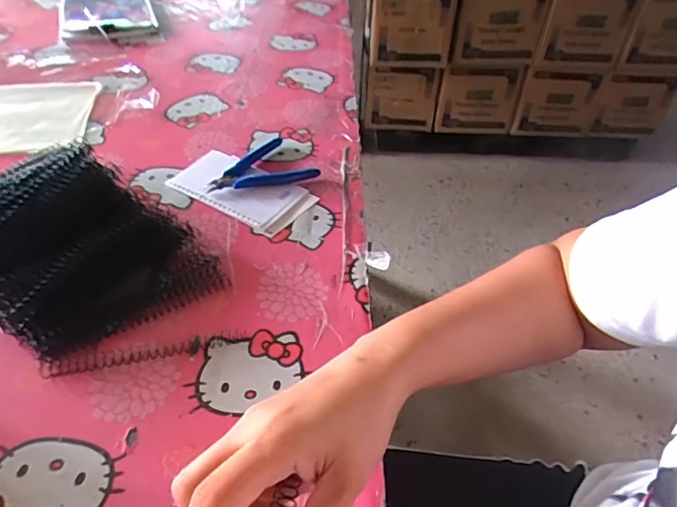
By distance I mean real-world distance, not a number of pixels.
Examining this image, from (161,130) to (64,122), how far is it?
0.12 meters

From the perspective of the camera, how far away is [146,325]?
0.40 meters

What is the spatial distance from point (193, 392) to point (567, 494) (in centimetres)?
35.4

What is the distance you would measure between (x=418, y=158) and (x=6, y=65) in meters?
1.64

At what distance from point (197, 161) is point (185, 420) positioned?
315 millimetres

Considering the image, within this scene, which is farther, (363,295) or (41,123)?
(41,123)

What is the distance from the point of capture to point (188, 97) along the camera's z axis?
26.92 inches

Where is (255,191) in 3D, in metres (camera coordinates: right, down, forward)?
(-0.089, -0.067, 0.524)

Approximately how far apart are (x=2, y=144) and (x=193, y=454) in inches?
18.76

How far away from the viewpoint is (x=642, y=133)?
7.081 ft

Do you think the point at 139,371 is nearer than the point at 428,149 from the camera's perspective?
Yes

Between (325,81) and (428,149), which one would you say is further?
(428,149)

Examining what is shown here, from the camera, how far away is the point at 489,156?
2.13 metres

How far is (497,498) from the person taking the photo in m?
0.46

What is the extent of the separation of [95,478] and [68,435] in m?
0.04

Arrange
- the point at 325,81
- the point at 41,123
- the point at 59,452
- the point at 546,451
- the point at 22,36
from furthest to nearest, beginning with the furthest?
the point at 546,451 > the point at 22,36 > the point at 325,81 > the point at 41,123 > the point at 59,452

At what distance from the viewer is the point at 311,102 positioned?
0.67 metres

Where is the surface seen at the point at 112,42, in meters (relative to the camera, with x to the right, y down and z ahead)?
(-0.371, -0.346, 0.798)

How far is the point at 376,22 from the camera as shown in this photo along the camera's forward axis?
163.4 centimetres

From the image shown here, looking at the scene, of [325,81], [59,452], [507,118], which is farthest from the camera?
[507,118]

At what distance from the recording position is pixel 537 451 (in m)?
1.26

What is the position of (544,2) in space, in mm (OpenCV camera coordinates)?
(710, -865, 1679)

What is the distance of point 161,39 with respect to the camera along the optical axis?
0.82 metres
